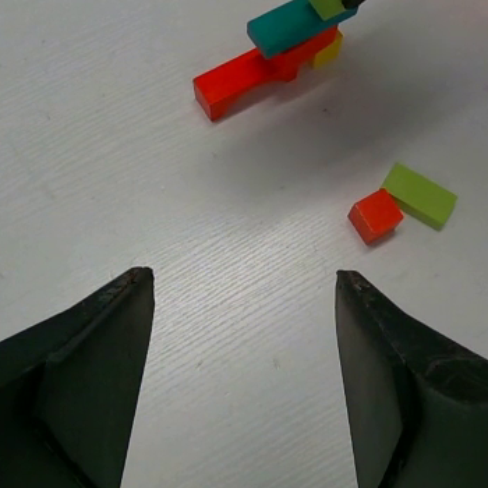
Input: The red bar at (237, 82) and the loose orange-red cube at (377, 216): which one is farther from the gripper's fingertips?
A. the red bar
B. the loose orange-red cube
Output: A
Input: Which is the farther of the yellow block at (328, 50) and the lime green bar at (420, 194) from the gripper's fingertips?
A. the yellow block
B. the lime green bar
Output: A
Input: Hey, the place where the loose orange-red cube at (377, 216) is: how would the teal bar at (293, 23) have to move to get there, in the camera's left/right, up/down and forward/back?
A. left: 55 millimeters, down: 129 millimeters and back: 2 millimeters
B. left: 55 millimeters, up: 129 millimeters and back: 2 millimeters
C. right: 55 millimeters, down: 129 millimeters and back: 2 millimeters
D. right: 55 millimeters, up: 129 millimeters and back: 2 millimeters
Output: C
